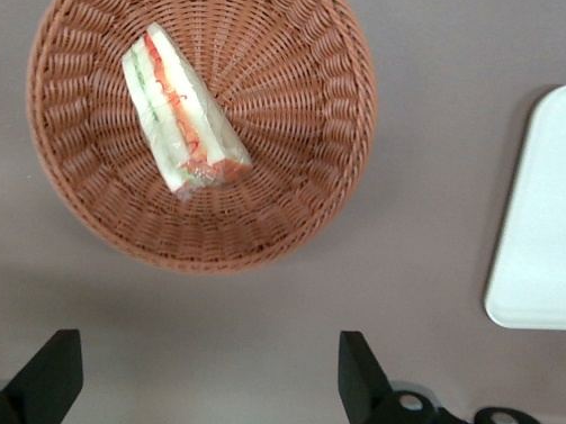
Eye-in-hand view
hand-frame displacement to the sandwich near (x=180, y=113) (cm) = left by 3.5, up by 8.7, forward by 17.3
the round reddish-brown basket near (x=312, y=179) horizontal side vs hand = right
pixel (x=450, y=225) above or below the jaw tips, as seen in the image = above
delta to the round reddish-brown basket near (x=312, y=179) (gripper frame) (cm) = right by 7.6, up by 2.7, forward by 25.5
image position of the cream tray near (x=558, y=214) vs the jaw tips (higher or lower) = higher
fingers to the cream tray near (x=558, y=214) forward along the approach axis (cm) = 28.6
